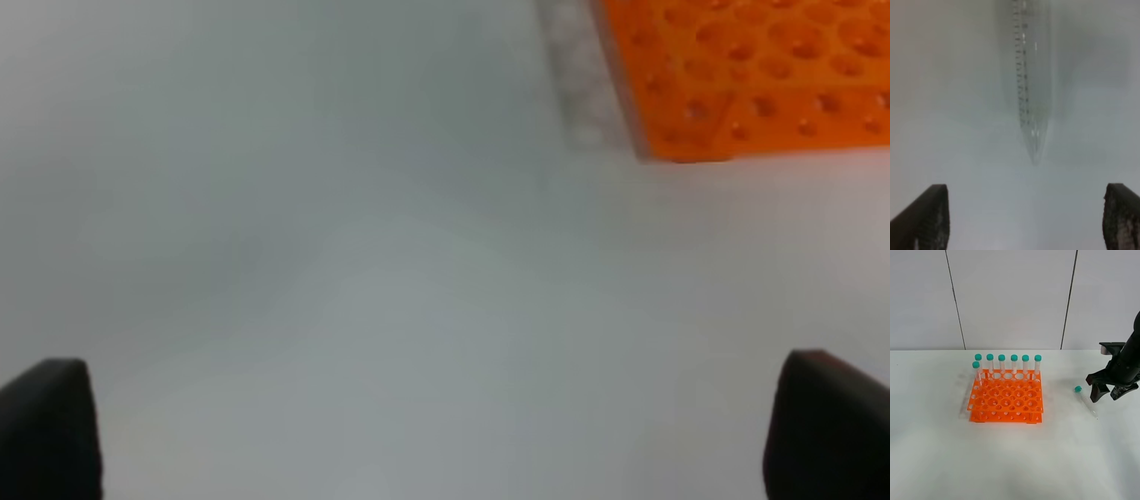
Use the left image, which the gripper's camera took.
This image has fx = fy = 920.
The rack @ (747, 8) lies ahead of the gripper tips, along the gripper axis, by 28.8 centimetres.
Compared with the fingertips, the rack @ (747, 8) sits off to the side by 13.8 centimetres to the right.
